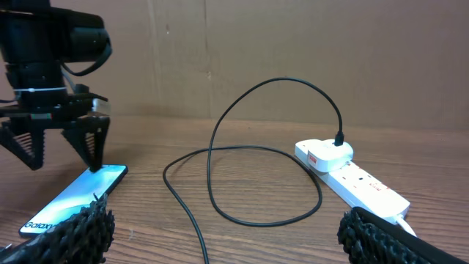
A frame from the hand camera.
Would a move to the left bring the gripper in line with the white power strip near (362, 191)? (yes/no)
no
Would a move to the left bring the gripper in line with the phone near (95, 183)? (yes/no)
yes
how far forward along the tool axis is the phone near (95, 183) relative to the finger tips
Looks like 246 millimeters.
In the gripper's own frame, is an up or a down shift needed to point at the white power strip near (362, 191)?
It's down.
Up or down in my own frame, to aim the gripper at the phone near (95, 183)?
Move the gripper down.
